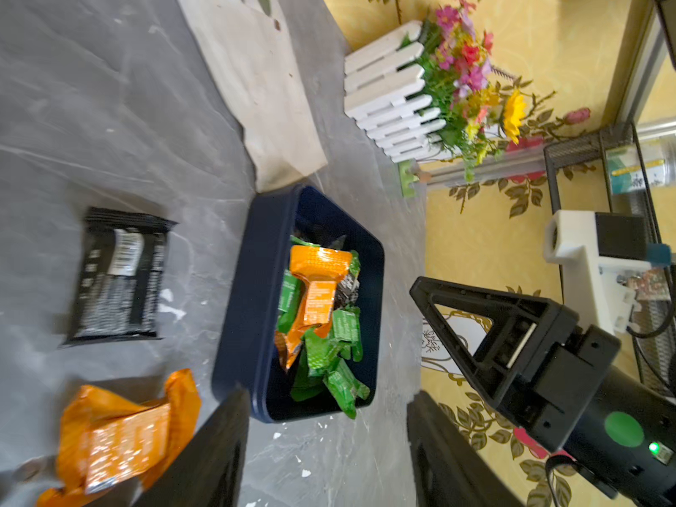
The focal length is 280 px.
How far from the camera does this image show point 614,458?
0.16 metres

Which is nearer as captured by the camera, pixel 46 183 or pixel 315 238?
pixel 46 183

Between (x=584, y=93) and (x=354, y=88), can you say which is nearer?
(x=354, y=88)

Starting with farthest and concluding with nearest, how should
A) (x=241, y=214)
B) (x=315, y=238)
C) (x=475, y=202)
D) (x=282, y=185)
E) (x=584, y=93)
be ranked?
(x=475, y=202) > (x=584, y=93) > (x=315, y=238) > (x=282, y=185) > (x=241, y=214)

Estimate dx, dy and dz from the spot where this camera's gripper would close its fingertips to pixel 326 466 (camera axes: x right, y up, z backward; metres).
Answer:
(-0.010, -0.193, -0.252)

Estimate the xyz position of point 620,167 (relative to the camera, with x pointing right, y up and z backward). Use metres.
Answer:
(0.505, 0.146, -0.532)

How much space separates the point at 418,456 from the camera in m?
0.08

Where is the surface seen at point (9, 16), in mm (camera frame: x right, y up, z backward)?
(-176, 118, -138)

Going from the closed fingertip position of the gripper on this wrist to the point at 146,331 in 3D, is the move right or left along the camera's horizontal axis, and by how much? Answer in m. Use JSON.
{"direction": "left", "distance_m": 0.119}

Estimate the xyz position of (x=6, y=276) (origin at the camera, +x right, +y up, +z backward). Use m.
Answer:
(-0.169, -0.011, -0.135)

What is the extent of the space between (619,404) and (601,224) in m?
0.10

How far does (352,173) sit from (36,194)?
365 millimetres

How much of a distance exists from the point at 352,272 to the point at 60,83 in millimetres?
279

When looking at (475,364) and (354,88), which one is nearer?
(475,364)

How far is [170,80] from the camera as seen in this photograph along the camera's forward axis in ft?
0.68

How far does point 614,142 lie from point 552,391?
0.63 m

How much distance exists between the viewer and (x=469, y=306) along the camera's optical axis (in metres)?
0.20

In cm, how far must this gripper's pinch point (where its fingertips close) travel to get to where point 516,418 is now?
14.0

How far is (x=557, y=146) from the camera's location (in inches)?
24.23

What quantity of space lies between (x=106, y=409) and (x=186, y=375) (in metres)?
0.04

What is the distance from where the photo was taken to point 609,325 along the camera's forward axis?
0.18 m

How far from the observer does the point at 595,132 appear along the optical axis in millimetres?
632

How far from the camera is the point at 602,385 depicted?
0.544 feet

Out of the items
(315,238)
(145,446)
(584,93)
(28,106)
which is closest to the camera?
(28,106)

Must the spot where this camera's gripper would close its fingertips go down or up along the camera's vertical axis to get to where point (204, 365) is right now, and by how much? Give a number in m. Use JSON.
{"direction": "down", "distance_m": 0.036}

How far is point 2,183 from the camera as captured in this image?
13.4 cm

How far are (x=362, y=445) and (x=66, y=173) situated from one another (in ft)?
1.47
